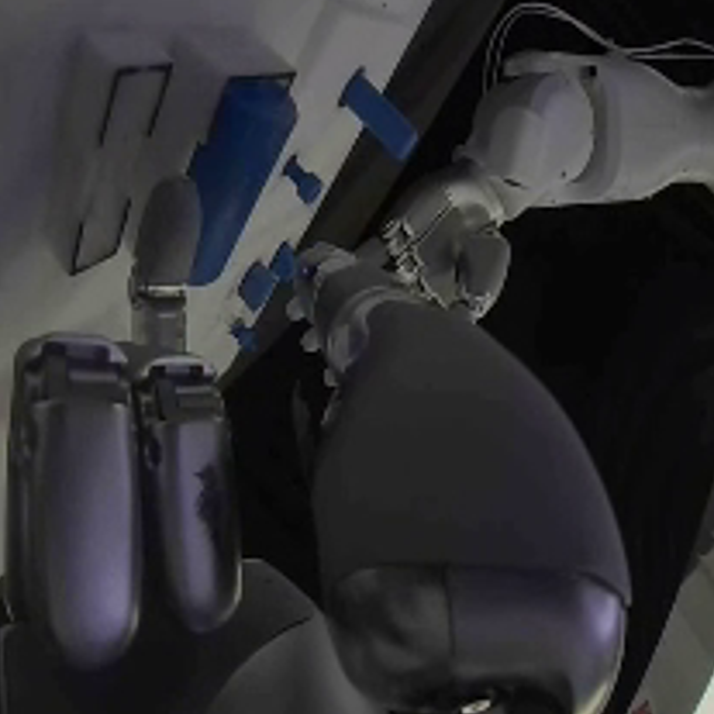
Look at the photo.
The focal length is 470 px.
### how far apart the spot at pixel (170,115) and the spot at pixel (53,260)
Report lengths in centimetres.
5.3cm.

### From the spot at pixel (77,163), how far is the spot at pixel (405,63) in centimetres?
30.7cm.

### Roughly how far is the spot at pixel (205,191) from the spot at pixel (439,12) in the actual scene in centimetres?
29.6cm.

### Pick the nearer of the spot at pixel (53,260) and the spot at pixel (53,84).
The spot at pixel (53,84).

### Tell me the distance from the viewpoint to the spot at pixel (77,163). Report lengths in centimetres.
9.6cm.

### How much further from the camera does the spot at pixel (439,12) appear to be than the spot at pixel (205,191) in centimetres?
20.3cm.

### What's the z-distance of the spot at pixel (170,115) from the camera in centimetres?
11.1cm.

